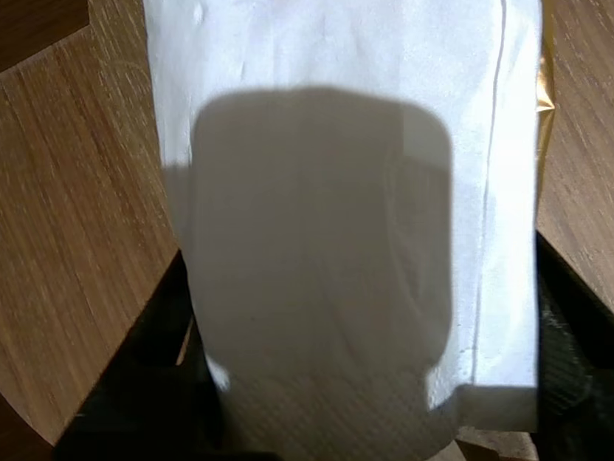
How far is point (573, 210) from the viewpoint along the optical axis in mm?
157

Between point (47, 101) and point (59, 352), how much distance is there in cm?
15.1

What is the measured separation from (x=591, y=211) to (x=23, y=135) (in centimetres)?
30.5

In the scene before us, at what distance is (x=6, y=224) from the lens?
0.29 meters

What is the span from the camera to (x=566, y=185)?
6.22 inches

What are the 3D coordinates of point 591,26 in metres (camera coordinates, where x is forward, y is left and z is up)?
(0.162, -0.097, 0.069)

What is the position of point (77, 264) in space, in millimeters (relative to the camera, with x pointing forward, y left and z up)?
(281, 136, -20)

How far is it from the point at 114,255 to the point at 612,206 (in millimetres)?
245

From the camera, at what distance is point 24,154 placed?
29.2 cm

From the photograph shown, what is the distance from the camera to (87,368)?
27.4 cm

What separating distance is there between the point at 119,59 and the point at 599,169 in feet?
0.56

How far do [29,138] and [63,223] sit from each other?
0.06 meters

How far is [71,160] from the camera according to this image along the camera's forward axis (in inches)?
11.30

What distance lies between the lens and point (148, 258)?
10.70 inches

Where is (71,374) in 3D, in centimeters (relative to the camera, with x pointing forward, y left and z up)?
(27.5, 13.6, -8.4)

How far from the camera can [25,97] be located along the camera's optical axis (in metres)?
0.29

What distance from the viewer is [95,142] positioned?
0.29 metres
